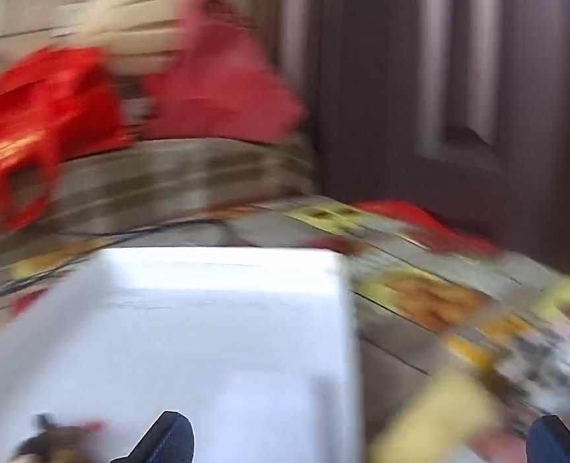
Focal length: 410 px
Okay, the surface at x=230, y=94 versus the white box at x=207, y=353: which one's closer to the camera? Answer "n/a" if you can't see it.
the white box at x=207, y=353
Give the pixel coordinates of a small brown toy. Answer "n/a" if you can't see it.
x=42, y=462
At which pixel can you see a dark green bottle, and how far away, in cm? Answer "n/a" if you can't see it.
n/a
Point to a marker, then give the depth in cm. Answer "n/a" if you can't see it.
n/a
